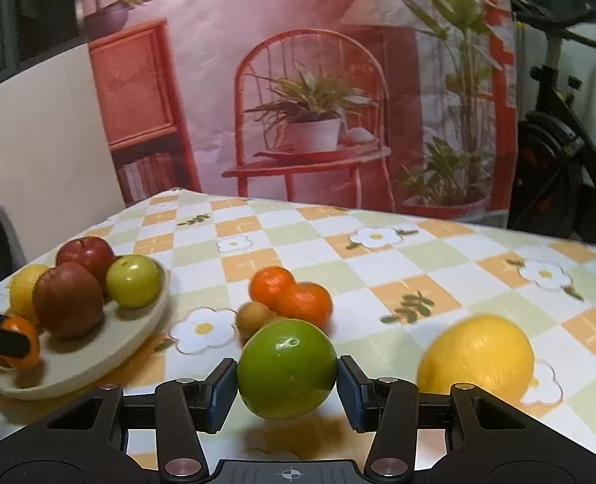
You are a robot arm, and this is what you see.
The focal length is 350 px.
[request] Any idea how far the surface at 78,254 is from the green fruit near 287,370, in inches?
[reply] 10.1 inches
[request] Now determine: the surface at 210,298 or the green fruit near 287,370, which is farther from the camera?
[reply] The surface at 210,298
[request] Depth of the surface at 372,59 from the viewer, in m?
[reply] 0.835 metres
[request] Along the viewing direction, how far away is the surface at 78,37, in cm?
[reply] 89.3 centimetres
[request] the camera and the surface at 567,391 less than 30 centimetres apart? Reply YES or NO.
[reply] YES
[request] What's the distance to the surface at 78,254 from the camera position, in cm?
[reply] 27.9 centimetres
